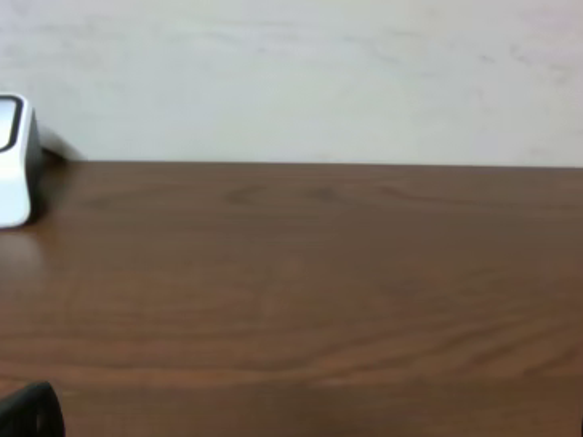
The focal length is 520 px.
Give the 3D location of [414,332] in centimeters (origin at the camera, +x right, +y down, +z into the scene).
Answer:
(8.6, 8.0, 35.7)

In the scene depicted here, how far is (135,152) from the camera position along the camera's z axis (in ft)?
1.972

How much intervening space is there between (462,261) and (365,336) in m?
0.138

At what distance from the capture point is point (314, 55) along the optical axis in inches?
22.05

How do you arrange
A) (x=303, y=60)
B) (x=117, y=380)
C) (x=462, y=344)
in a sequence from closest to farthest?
(x=117, y=380) → (x=462, y=344) → (x=303, y=60)

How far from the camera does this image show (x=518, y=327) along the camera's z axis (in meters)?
0.364

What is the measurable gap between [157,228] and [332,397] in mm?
246

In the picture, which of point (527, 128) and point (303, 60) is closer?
point (303, 60)

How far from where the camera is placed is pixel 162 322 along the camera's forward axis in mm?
361

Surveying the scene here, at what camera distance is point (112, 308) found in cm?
37.4

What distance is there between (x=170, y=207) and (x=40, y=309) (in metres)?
0.171

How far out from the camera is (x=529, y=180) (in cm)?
60.1

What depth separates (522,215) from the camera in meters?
0.522

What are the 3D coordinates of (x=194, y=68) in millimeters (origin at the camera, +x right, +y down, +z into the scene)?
(-101, -158, 560)

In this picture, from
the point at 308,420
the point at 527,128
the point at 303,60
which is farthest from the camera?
the point at 527,128

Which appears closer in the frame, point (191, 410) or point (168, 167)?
point (191, 410)

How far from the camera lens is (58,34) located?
0.537 m

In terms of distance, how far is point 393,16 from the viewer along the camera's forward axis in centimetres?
54.6

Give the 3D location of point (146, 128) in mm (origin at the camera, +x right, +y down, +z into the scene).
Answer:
(-160, -99, 588)

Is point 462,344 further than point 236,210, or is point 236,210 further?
point 236,210

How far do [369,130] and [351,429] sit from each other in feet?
1.286

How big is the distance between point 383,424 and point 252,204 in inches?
11.26

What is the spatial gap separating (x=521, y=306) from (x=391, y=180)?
235 mm
